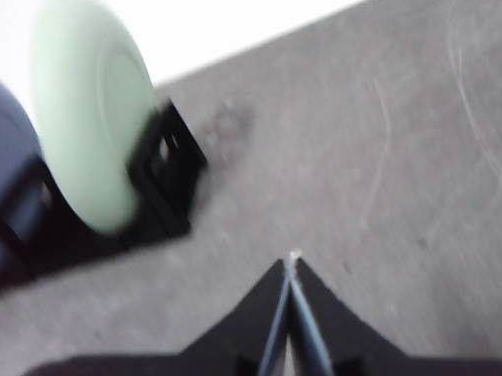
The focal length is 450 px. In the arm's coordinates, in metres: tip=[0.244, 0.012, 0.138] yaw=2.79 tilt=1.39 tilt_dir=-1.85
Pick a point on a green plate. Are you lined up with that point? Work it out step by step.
Green plate: pixel (90, 104)
Going straight down, the gripper lands: below the image
Offset right in the image ≈ -0.148 m
Offset up in the image ≈ 0.204 m
Image right, in the arm's axes = (cos(yaw), sin(yaw)) = (cos(2.79), sin(2.79)) = (-0.939, 0.344)
Image up, in the arm's axes = (-sin(yaw), cos(yaw)) = (-0.344, -0.939)
Move = offset right * image right + offset up * image up = -0.148 * (-0.939, 0.344) + 0.204 * (-0.344, -0.939) = (0.069, -0.242) m
New position = tip + move = (0.244, 0.012) + (0.069, -0.242) = (0.313, -0.230) m
Length of the move = sqrt(0.069^2 + (-0.242)^2) = 0.252 m
Lined up (within 0.02 m)? 0.252 >= 0.02, so no
